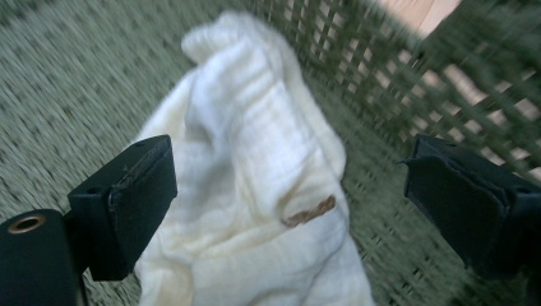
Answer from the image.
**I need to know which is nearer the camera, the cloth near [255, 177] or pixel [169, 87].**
cloth near [255, 177]

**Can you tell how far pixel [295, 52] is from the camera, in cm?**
17.3

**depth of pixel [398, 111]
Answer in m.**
0.142

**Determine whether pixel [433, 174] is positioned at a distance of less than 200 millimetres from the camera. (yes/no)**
yes

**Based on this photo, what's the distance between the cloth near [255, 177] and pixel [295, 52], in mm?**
86

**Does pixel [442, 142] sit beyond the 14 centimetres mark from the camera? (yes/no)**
no

